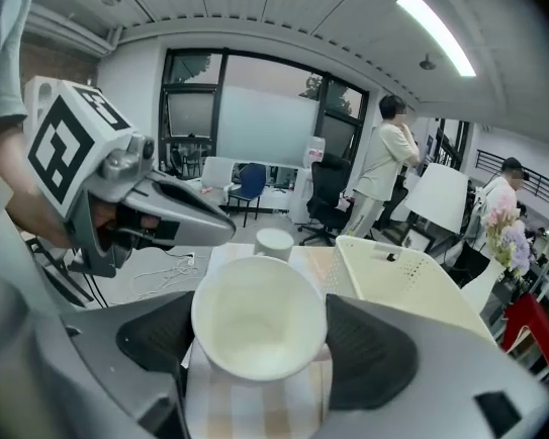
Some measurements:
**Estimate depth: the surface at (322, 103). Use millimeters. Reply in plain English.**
The camera is separated from the surface at (322, 103) by 2242 millimeters.

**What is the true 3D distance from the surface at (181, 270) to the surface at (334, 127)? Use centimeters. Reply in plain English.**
Going straight from the surface at (181, 270) to the surface at (334, 127) covers 317.3 centimeters.

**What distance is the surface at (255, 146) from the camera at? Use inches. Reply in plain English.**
The z-distance from the camera to the surface at (255, 146) is 93.6 inches.

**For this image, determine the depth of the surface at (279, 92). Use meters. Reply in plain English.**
In camera coordinates, the surface at (279, 92) has a depth of 2.071 meters.

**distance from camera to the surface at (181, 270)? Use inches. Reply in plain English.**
Seen from the camera, the surface at (181, 270) lies at a depth of 45.9 inches.

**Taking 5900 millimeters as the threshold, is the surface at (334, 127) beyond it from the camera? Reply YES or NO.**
NO.

